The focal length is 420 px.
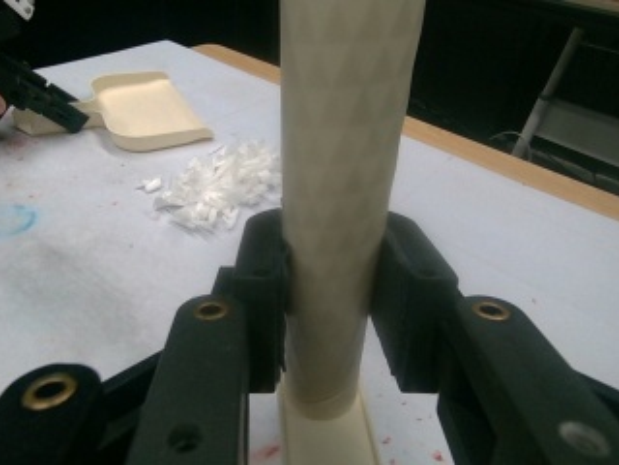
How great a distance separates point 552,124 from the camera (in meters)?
1.526

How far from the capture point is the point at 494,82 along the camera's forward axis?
5.423 ft

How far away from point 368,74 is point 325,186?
0.069ft

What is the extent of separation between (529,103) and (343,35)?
69.13 inches

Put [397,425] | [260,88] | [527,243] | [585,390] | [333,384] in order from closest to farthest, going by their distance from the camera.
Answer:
1. [585,390]
2. [333,384]
3. [397,425]
4. [527,243]
5. [260,88]

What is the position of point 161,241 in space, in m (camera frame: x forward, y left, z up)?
(0.323, 0.115, -0.007)

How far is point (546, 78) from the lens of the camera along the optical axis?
58.32 inches

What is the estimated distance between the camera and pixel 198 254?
1.039ft

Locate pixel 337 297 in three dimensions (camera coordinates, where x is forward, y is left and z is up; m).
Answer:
(0.094, -0.006, -0.014)

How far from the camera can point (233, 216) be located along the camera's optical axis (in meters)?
0.356

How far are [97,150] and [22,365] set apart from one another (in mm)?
247

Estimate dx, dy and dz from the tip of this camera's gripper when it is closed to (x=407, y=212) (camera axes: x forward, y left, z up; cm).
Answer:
(27.5, -8.4, 2.5)

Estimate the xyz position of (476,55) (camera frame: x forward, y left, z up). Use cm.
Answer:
(168.1, -66.0, 70.1)

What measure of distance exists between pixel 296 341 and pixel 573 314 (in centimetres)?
28.5

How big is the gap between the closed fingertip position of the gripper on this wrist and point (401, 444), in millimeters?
157

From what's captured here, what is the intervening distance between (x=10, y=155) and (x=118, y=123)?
112mm

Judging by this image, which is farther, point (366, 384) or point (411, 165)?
point (411, 165)

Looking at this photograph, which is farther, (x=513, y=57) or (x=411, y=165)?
(x=513, y=57)

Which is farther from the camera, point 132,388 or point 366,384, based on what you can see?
point 366,384

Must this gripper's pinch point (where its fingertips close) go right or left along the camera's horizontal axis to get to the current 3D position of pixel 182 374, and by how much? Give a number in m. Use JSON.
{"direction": "left", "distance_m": 0.022}

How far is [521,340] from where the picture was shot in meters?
0.066

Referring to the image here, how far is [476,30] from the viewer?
164.7cm

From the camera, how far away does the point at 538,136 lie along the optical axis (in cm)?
157.7

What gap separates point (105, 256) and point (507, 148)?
1716 mm

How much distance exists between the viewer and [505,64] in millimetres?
1590

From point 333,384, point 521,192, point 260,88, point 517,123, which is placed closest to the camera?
point 333,384

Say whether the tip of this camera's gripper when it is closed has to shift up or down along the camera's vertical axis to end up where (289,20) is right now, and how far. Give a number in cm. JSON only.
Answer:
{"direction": "up", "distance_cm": 4.0}
